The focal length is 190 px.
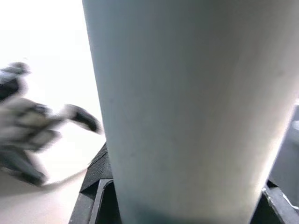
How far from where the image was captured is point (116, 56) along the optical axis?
42mm

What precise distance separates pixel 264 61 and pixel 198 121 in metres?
0.018

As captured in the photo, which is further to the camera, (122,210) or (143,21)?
(122,210)

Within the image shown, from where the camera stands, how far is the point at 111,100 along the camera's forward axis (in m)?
0.049

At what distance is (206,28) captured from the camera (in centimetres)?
3.4

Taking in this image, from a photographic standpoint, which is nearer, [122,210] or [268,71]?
[268,71]

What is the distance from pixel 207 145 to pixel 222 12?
28mm

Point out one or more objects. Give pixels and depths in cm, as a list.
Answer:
- leg (187, 107): 4.1 cm

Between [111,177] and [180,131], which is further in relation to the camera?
[111,177]

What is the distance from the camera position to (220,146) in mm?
44

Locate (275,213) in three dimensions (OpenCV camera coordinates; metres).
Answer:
(0.039, 0.032, 0.059)

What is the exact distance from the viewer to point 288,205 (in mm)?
60

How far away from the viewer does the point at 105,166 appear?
6.9cm

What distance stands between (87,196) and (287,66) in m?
0.065

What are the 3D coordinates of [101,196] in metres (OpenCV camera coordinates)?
(-0.015, 0.028, 0.060)

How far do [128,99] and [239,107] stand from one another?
2.5cm

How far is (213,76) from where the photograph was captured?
38 mm

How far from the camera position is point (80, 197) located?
0.061 meters
